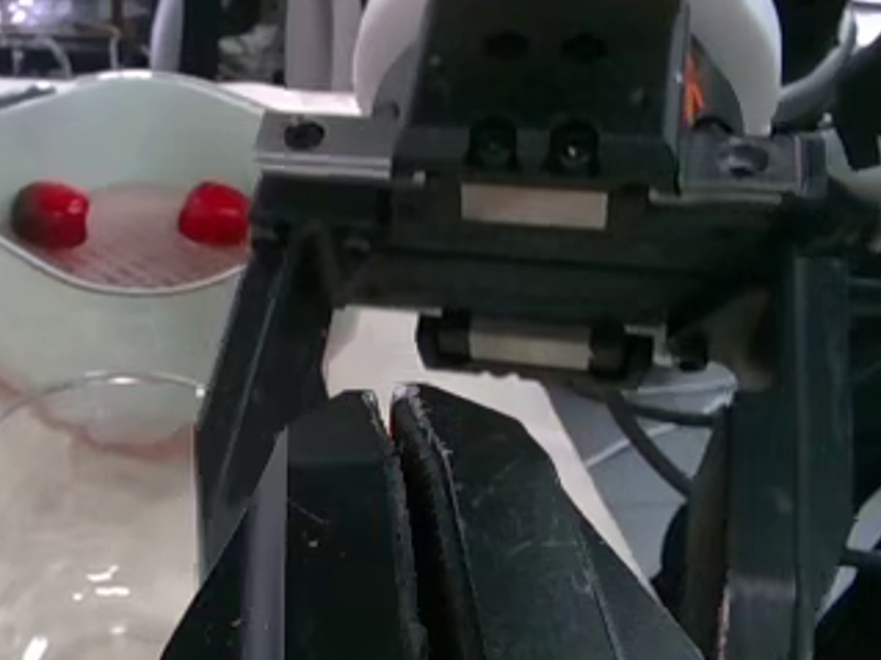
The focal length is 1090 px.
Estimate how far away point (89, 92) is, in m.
0.47
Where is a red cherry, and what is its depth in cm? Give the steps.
Position in the image: (48, 216)
Endpoints: (12, 216), (86, 216)
Size in pixels = 86 − 12 = 74 px
Real size ≈ 3.1 cm
Distance from the camera = focal length × real size / size in pixels = 1090 × 3.1 / 74 = 45.7 cm
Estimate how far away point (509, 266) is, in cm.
15.1
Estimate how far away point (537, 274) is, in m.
0.15
